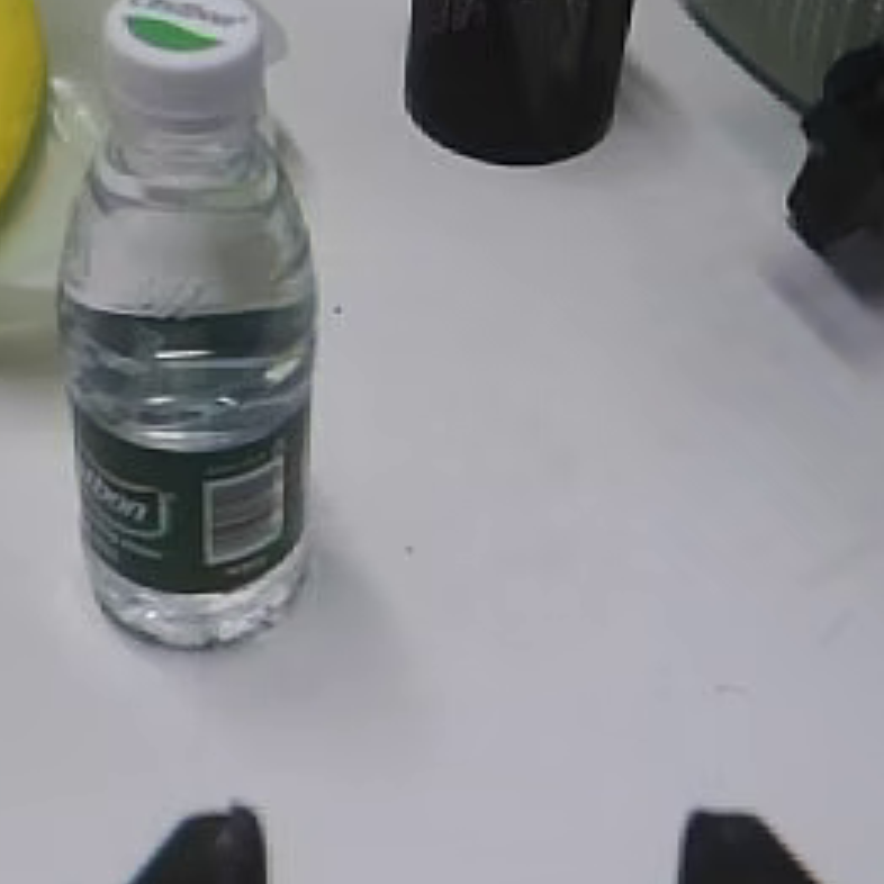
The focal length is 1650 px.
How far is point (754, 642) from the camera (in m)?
0.450
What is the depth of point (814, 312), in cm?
54.7
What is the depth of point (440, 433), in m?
0.494
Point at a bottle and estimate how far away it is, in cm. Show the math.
Position in the image: (187, 308)
Endpoints: (62, 315), (315, 315)
Apparent size = 315 − 62 = 253 px
Real size ≈ 5.5 cm
Depth = focal length × real size ÷ apparent size = 1650 × 5.5 ÷ 253 = 35.9 cm
